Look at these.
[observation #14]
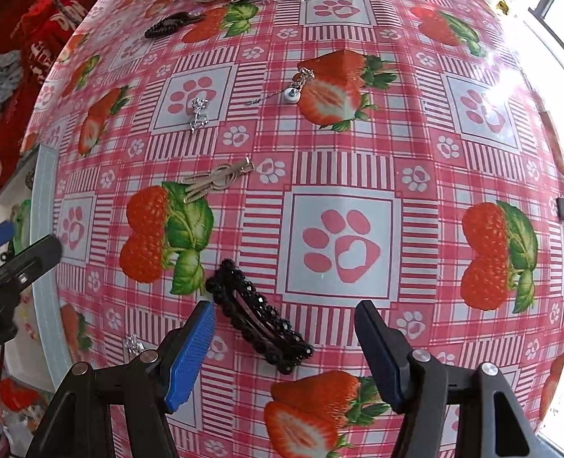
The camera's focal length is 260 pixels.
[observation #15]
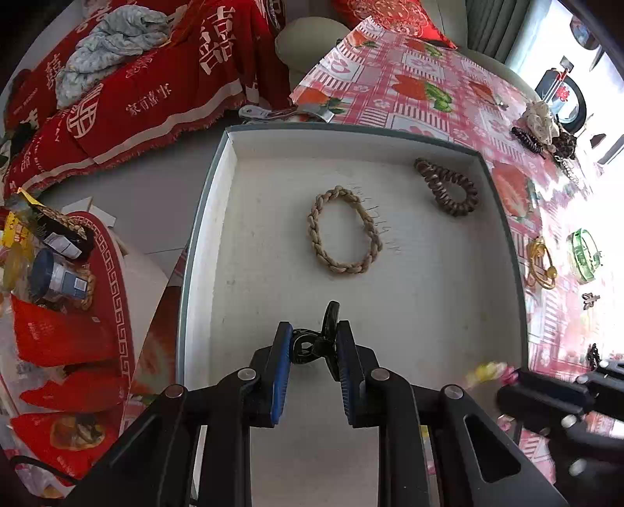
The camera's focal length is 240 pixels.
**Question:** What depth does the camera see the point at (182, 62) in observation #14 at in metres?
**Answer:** 0.213 m

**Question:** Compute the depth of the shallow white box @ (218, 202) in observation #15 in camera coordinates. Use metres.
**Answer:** 0.154 m

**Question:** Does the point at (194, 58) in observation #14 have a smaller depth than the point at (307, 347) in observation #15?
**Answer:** no

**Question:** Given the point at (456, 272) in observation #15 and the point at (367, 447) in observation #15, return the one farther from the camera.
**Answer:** the point at (456, 272) in observation #15

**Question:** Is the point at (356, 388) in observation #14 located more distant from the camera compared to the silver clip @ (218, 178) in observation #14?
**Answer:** no

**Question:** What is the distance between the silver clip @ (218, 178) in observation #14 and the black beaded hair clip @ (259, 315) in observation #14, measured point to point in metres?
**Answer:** 0.100 m

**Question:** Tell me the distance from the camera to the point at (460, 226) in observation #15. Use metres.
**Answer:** 0.166 m

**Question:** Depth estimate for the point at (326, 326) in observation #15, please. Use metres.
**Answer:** 0.125 m

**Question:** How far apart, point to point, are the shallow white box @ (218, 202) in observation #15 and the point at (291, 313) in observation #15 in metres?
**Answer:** 0.091 m

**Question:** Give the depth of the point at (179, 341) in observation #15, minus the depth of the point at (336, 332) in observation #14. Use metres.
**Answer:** -0.042 m

